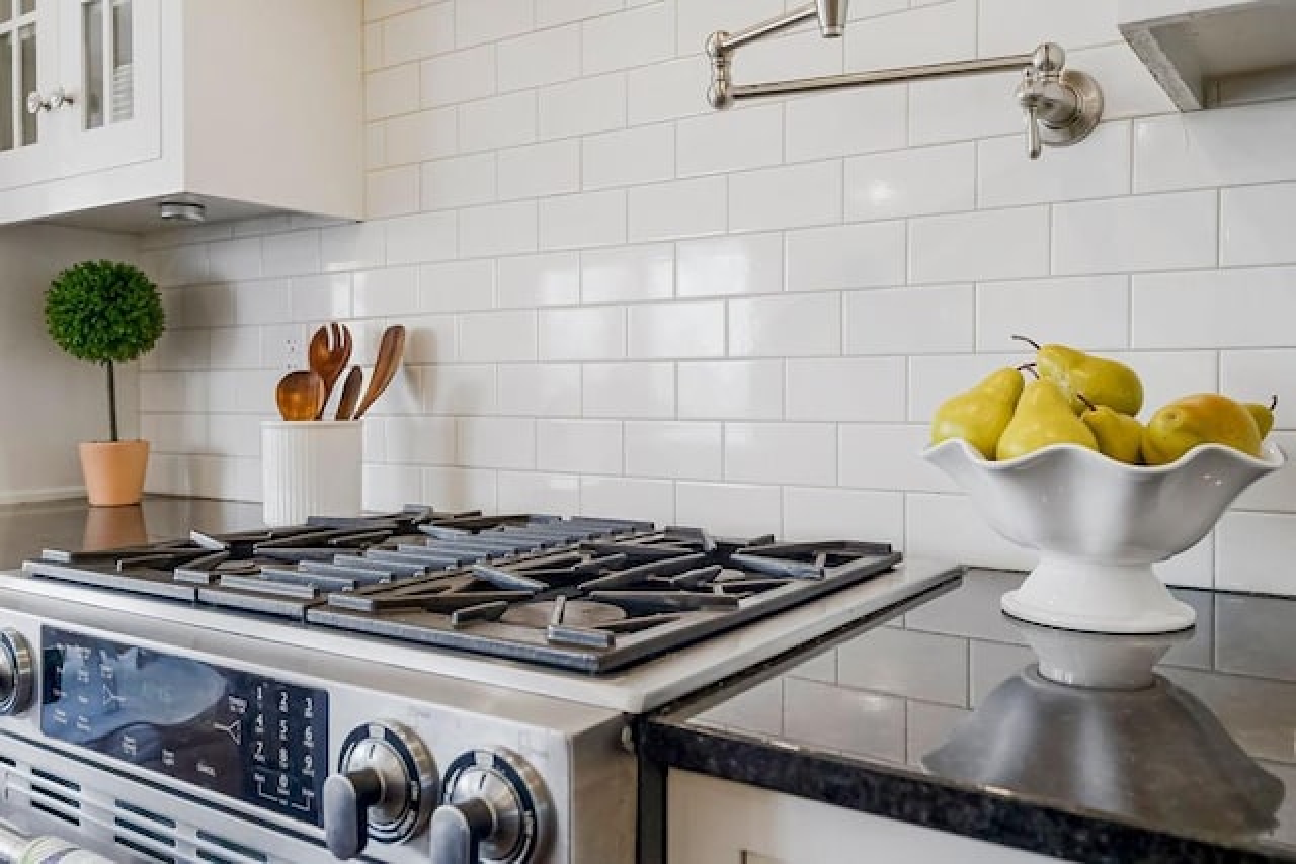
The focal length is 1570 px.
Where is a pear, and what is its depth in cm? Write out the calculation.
Location: (1088, 377)
Opposite edges: (1013, 336), (1141, 401)
Size in the image = √((1141 - 1013)² + (401 - 336)²) = 144 px
Actual size ≈ 13.2 cm
Depth = focal length × actual size / size in the image = 1570 × 13.2 / 144 = 143.9 cm
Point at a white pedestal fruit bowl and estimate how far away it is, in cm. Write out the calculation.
Location: (1102, 525)
Opposite edges: (993, 525), (1284, 460)
Size in the image = √((1284 - 993)² + (525 - 460)²) = 298 px
Actual size ≈ 26.2 cm
Depth = focal length × actual size / size in the image = 1570 × 26.2 / 298 = 138.0 cm
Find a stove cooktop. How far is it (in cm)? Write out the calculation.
Location: (491, 579)
Opposite edges: (23, 567), (892, 567)
Size in the image = 892 - 23 = 869 px
Actual size ≈ 82.5 cm
Depth = focal length × actual size / size in the image = 1570 × 82.5 / 869 = 149.1 cm
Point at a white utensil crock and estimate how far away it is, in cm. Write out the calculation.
Location: (310, 470)
Opposite edges: (264, 504), (363, 429)
Size in the image = √((363 - 264)² + (504 - 429)²) = 124 px
Actual size ≈ 16.0 cm
Depth = focal length × actual size / size in the image = 1570 × 16.0 / 124 = 202.6 cm
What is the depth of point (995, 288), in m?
1.674
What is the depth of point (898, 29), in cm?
173.0
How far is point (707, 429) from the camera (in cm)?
186.5
